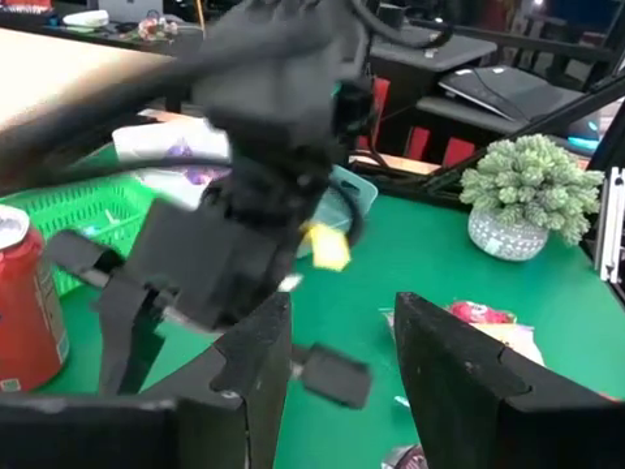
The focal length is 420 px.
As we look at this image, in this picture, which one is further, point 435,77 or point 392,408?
point 435,77

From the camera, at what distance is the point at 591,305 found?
48.4cm

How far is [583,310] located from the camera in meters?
0.474

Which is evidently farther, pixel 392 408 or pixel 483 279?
pixel 483 279

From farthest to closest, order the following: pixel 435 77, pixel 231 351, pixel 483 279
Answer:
pixel 435 77
pixel 483 279
pixel 231 351

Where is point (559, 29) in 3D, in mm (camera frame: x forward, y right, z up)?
(3304, 1876, 1563)

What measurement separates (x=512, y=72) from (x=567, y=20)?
280.2 cm

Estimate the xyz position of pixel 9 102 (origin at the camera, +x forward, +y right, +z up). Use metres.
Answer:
(0.677, -0.509, 0.222)

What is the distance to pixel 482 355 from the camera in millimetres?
71

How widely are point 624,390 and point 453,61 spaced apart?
2.558 ft

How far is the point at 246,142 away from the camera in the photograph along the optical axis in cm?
18.6

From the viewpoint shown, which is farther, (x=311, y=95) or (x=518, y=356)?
(x=311, y=95)

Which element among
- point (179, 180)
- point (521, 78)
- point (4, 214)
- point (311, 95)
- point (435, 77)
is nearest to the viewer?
point (311, 95)

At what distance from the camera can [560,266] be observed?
21.44 inches

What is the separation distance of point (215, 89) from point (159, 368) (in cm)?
24.1

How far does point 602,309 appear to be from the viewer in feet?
1.575

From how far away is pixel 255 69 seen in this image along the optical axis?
164mm

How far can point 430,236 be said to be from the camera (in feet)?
1.821

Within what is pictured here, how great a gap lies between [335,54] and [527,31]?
3898 millimetres

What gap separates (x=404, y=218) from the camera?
585mm

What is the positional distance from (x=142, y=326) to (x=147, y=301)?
0.049 feet

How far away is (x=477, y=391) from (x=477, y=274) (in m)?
0.465

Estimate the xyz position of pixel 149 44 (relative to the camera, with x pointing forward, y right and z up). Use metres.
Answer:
(1.636, -0.649, 0.751)
